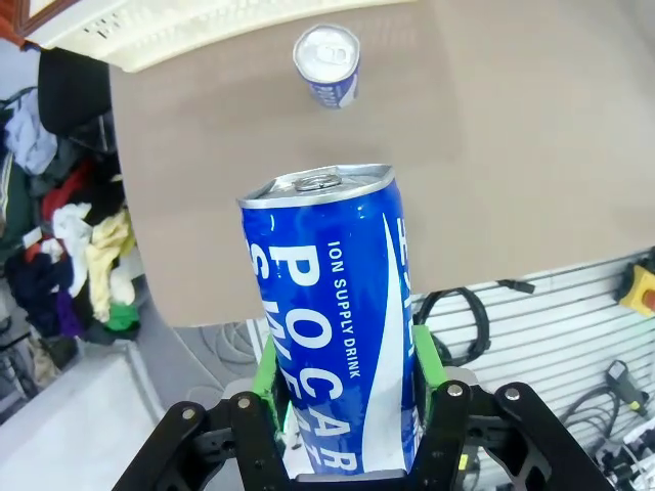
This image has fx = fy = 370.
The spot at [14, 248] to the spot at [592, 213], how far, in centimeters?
170.8 centimeters

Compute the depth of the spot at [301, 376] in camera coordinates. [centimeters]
11.4 centimeters

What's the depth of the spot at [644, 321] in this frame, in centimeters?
56.4 centimeters

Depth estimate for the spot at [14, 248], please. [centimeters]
106.7 centimeters

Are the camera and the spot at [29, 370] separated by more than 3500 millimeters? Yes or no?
No

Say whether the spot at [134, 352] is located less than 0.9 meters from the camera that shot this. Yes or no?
No

